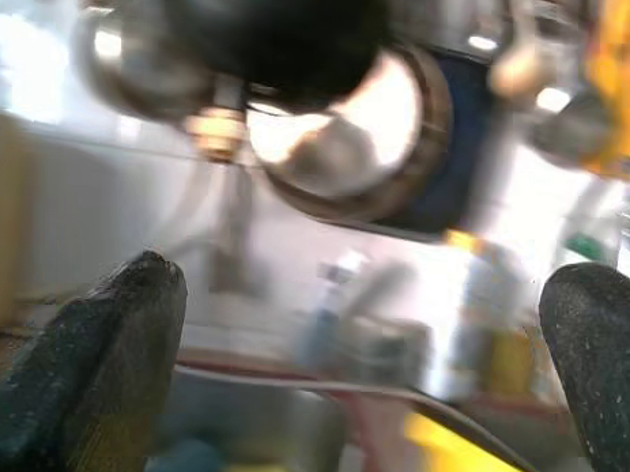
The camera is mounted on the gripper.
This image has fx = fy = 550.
Depth estimate for point [373, 48], please. Answer in inches.
27.2 in
How far is point [229, 83] from where the picture was taken? Answer in inches.
25.8 in
Please give distance of point [373, 48] from point [327, 297]. Answer in inches.
12.8 in
Which lies at a shorter distance from the camera: point [68, 59] or point [587, 395]?
Point [587, 395]
So how far away from us is point [183, 144] in this picture? Answer in inches.
30.9 in
Can you tell how far point [557, 86] is from the camera? Answer in inches.
29.3 in
Work out how far point [327, 297] is from the camera's viewpoint. Answer in inches.
28.9 in
